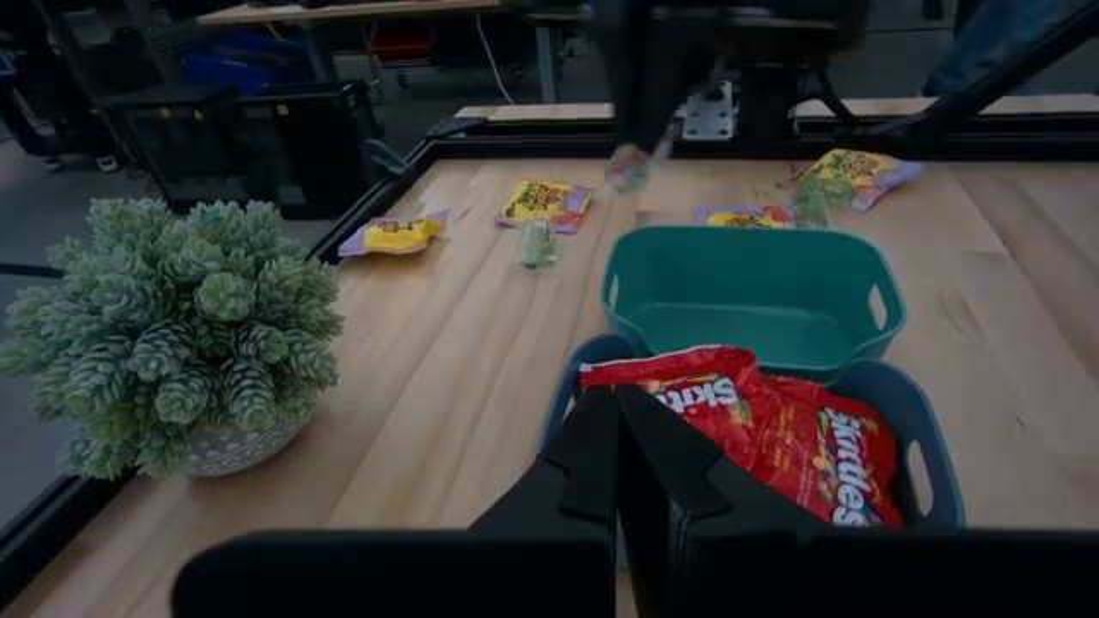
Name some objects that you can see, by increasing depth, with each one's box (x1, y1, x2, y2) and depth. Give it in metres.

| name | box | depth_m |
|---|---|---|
| red Skittles bag | [752, 376, 903, 527] | 0.219 |
| red Skittles bag | [579, 345, 771, 470] | 0.237 |
| blue plastic basket | [539, 335, 965, 527] | 0.238 |
| green potted plant | [0, 199, 342, 477] | 0.243 |
| teal plastic basket | [603, 227, 905, 381] | 0.358 |
| wooden desk | [7, 160, 1099, 618] | 0.372 |
| yellow candy bag | [338, 213, 446, 258] | 0.471 |
| yellow candy bag | [496, 180, 592, 233] | 0.511 |
| black storage bin | [237, 81, 376, 220] | 2.273 |
| black storage bin | [110, 86, 259, 213] | 2.424 |
| blue plastic basket | [180, 33, 313, 96] | 2.837 |

